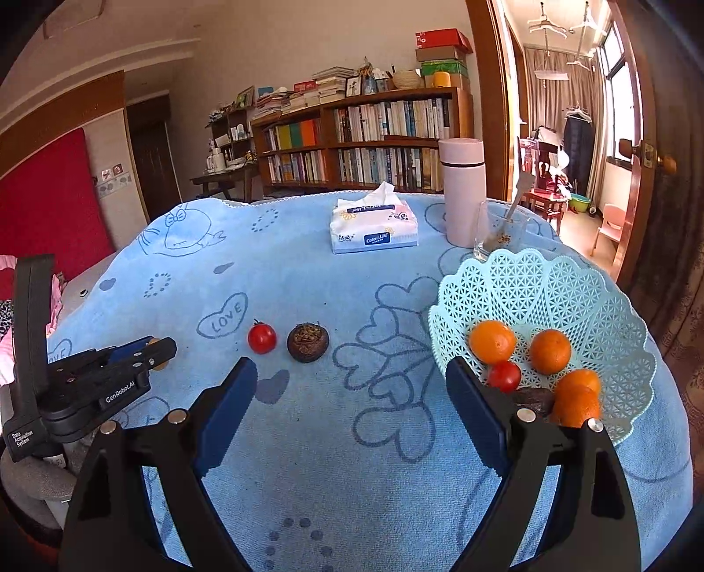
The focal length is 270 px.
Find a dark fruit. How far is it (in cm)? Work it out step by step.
Position in the image: (307, 342)
Edge pixels: (287, 346), (329, 338)
Apparent size = sqrt((329 - 287)**2 + (346 - 338)**2) = 43 px
True size ~ 3.9 cm
Distance = focal length * true size / apparent size = 270 * 3.9 / 43 = 24.5 cm
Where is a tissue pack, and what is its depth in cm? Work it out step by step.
Position in the image: (372, 226)
Edge pixels: (330, 221), (412, 212)
Apparent size = sqrt((412 - 330)**2 + (221 - 212)**2) = 82 px
True size ~ 12.2 cm
Distance = focal length * true size / apparent size = 270 * 12.2 / 82 = 40.2 cm
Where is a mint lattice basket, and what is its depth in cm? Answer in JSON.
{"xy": [571, 299], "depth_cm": 21.2}
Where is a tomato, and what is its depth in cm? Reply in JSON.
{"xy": [262, 337], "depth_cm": 24.6}
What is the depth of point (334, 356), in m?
0.243
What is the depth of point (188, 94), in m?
2.708
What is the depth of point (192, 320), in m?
0.301
